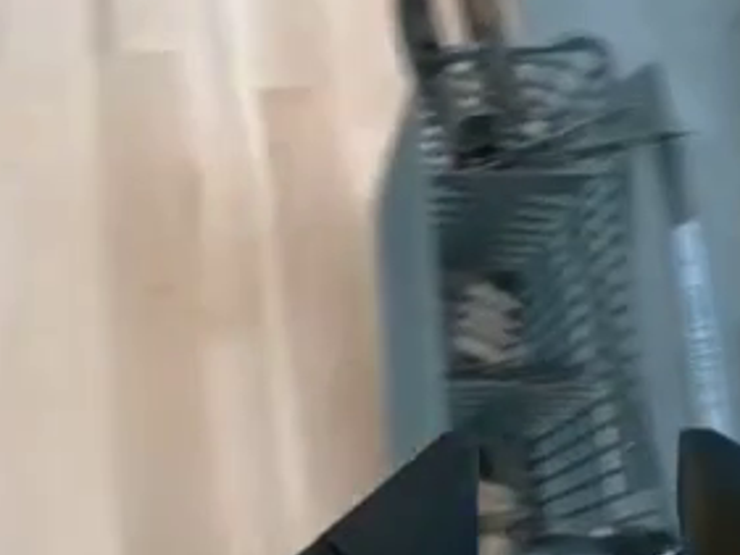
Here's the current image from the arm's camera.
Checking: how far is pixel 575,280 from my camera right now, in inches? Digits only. 16.7
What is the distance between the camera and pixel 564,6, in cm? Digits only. 176.4
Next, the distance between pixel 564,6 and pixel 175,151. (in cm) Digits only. 142.4
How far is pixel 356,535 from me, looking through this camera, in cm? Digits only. 7.4
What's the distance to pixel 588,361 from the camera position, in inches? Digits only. 15.7
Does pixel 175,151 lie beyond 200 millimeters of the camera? Yep
